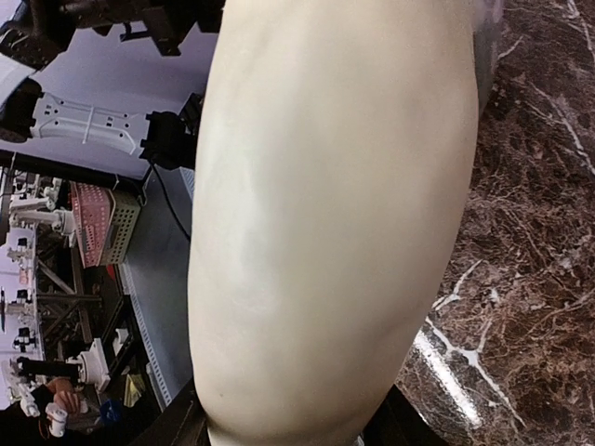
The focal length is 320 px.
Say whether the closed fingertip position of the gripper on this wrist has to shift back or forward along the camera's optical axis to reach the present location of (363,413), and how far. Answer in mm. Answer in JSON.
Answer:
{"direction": "back", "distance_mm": 26}

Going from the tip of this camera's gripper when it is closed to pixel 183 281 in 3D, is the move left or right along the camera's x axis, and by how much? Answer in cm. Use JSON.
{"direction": "left", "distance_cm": 20.9}

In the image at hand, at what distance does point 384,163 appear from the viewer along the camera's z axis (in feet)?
0.158

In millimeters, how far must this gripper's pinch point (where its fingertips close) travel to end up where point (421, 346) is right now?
267

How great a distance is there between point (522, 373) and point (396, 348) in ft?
0.957

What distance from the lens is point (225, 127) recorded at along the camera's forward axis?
52mm

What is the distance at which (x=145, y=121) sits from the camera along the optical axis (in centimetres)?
46.1

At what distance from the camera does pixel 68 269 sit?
3173mm

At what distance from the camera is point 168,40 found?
6.50 inches

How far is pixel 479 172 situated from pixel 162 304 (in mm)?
641

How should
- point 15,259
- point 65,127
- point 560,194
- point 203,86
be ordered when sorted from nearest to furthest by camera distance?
point 560,194, point 65,127, point 203,86, point 15,259

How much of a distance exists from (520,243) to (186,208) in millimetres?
575

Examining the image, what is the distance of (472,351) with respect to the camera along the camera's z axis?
0.878ft

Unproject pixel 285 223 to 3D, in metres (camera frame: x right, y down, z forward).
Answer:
(0.000, 0.000, 0.050)

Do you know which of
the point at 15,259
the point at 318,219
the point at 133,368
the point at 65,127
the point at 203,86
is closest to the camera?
the point at 318,219

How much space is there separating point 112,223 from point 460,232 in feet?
2.508

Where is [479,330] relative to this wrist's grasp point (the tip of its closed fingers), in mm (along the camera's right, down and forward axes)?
(190, 55, 174)

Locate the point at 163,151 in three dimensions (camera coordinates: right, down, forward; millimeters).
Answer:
(-202, -115, 478)

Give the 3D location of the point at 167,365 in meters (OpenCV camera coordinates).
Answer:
(-0.264, 0.310, 0.615)

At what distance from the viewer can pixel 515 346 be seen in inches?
9.45

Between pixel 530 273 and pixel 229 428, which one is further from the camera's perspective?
pixel 530 273

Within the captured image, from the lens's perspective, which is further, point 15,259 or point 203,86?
point 15,259

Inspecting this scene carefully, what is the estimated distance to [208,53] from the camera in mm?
628

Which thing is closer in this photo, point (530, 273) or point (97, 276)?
point (530, 273)

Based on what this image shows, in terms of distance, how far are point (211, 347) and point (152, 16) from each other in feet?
0.598

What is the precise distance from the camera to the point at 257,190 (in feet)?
0.164

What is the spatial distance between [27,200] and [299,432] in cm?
137.4
